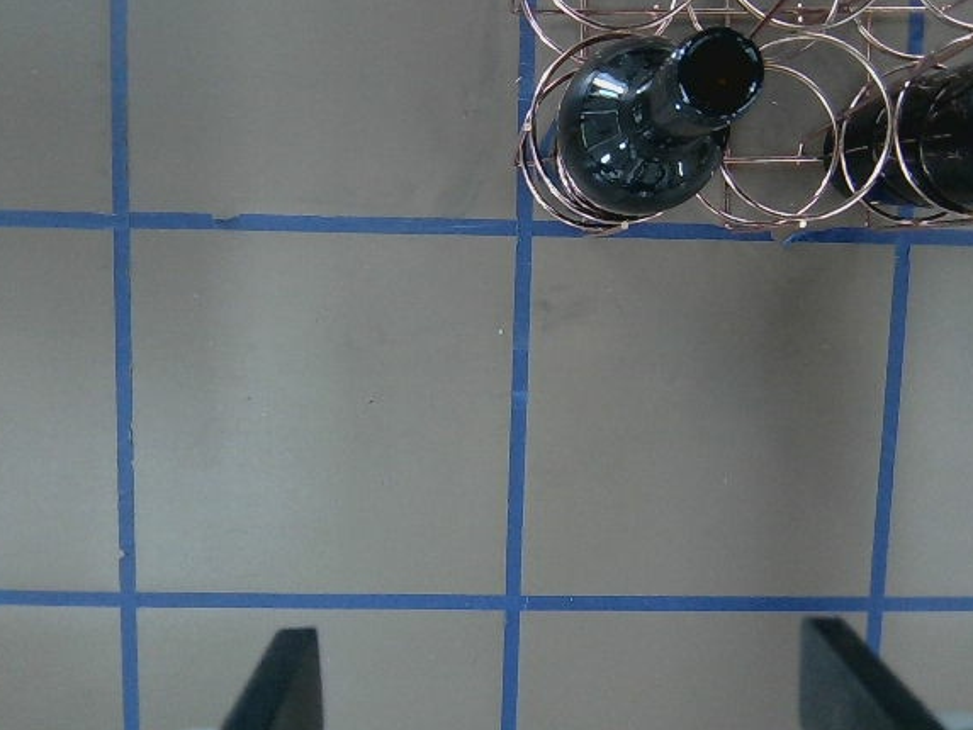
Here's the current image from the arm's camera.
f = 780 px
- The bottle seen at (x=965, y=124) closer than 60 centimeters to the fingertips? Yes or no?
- Yes.
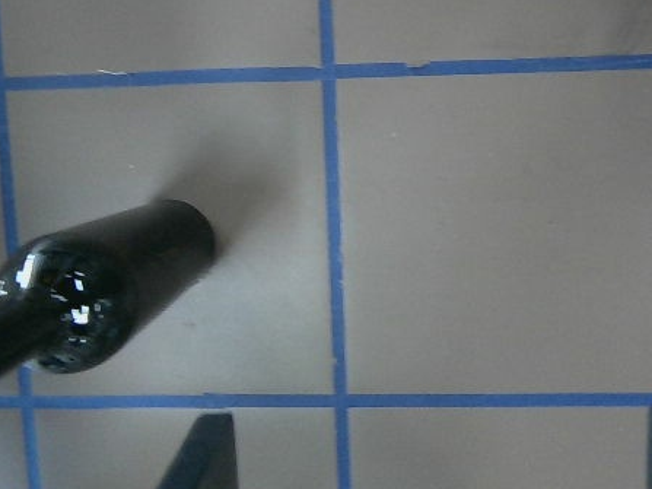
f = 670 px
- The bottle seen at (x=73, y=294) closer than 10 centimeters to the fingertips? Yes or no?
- No.
